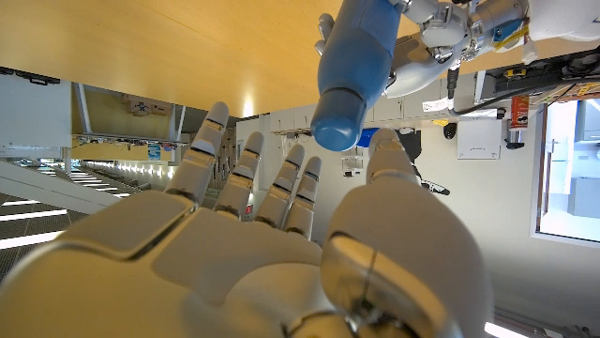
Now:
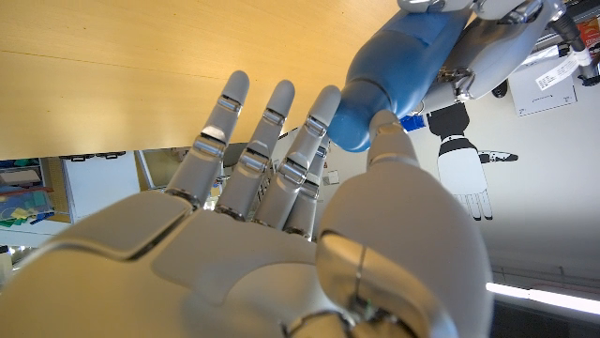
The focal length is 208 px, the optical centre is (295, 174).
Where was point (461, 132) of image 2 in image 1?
[412, 160]
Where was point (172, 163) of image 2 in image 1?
[119, 112]
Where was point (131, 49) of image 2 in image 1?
out of view
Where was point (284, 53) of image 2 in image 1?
[275, 31]
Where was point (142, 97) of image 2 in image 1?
[96, 20]
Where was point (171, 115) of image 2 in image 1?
[130, 54]
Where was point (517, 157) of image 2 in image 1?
[448, 192]
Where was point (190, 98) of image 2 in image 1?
[159, 42]
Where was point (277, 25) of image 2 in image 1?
out of view
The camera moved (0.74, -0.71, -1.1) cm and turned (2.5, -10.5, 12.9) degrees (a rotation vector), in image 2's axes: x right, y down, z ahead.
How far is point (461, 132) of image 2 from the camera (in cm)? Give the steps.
In image 1: (412, 160)
Lens distortion: small
With the camera's turn undone = (412, 160) rotated by (-2.5, 10.5, -12.9) degrees = (461, 134)
Shift in y = 134 - 132 = 2 px, too small to triangulate
Depth ≈ 407.6 cm
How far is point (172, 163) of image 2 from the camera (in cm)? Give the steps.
In image 1: (119, 112)
Lens distortion: small
With the camera's turn undone = (119, 112) rotated by (-2.5, 10.5, -12.9) degrees = (170, 160)
Shift in y = 160 - 163 = -3 px, too small to triangulate
Depth ≈ 508.0 cm
